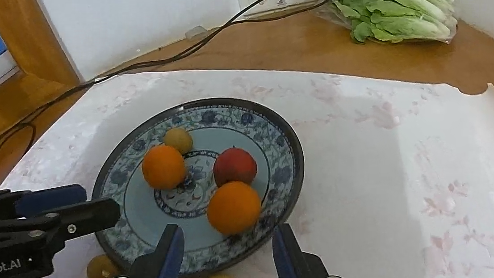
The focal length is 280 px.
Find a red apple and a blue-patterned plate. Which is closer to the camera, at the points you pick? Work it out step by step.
Red apple: at (235, 164), depth: about 18.6 cm
Blue-patterned plate: at (218, 125), depth: about 25.7 cm
Compare the depths: 18.6 < 25.7
Closer to the camera: red apple
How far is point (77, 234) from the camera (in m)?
0.133
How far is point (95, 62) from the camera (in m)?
0.451
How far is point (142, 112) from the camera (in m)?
0.322
